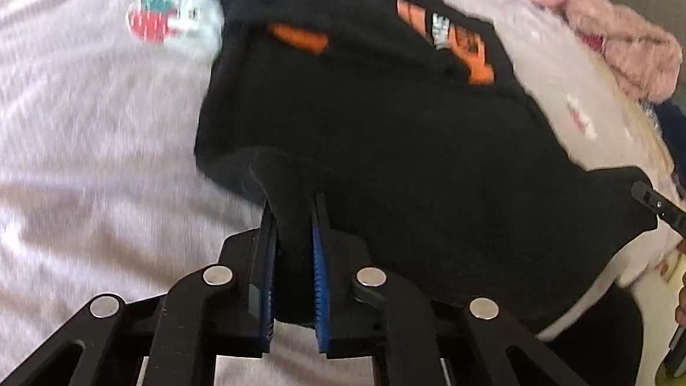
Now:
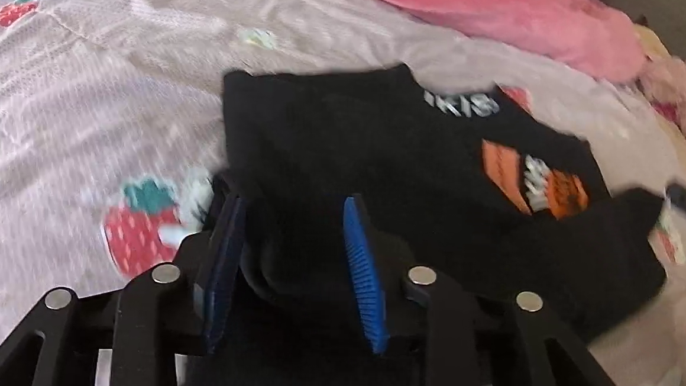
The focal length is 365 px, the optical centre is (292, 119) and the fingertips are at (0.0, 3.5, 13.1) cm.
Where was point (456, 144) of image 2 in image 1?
out of view
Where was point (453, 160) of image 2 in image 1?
[371, 0]
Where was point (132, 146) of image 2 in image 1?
out of view
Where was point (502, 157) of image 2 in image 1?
[412, 10]
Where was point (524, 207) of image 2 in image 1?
[428, 40]
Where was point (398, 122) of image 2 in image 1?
out of view
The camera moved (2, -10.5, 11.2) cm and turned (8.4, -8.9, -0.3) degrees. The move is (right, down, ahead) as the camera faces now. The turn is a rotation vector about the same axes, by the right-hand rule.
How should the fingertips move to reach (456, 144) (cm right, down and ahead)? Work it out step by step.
Same point in image 1: out of view, so can't triangulate
Estimated depth ≈ 28.1 cm
Right of the camera ≈ 13.7 cm
Down from the camera ≈ 2.1 cm
Offset = (right, down, depth) − fingertips = (13.7, 2.1, 28.1) − (0.0, 3.5, 13.1) = (13.7, -1.4, 15.0) cm
Would closing now pinch that exact spot? no
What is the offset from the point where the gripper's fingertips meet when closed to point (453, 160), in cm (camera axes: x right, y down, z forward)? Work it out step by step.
Same point in image 1: (371, 0)
Lens distortion: too large to triangulate
Estimated depth ≈ 26.3 cm
Right of the camera ≈ 12.5 cm
Down from the camera ≈ 3.2 cm
Offset = (right, down, depth) − fingertips = (12.5, 3.2, 26.3) − (0.0, 3.5, 13.1) = (12.5, -0.3, 13.2) cm
Would closing now pinch that exact spot? no
